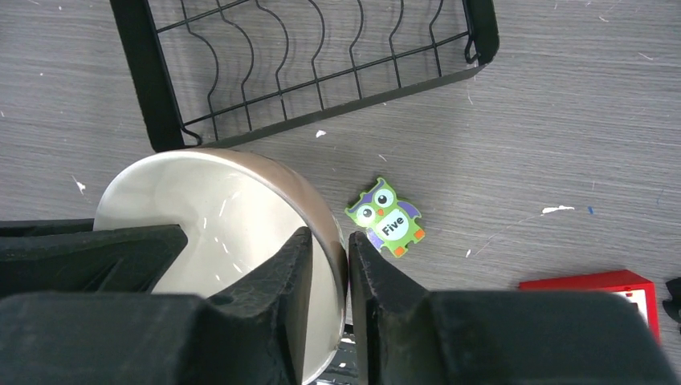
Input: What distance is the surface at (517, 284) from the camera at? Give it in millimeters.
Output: approximately 333 millimeters
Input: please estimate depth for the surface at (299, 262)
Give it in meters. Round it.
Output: approximately 0.10 meters
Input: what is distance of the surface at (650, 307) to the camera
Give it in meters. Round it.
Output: approximately 0.29 meters
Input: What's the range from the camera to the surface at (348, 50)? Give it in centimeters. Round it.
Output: approximately 31 centimeters
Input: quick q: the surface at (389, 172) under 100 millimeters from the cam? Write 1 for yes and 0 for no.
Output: 0
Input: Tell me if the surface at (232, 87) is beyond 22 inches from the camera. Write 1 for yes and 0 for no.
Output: 0
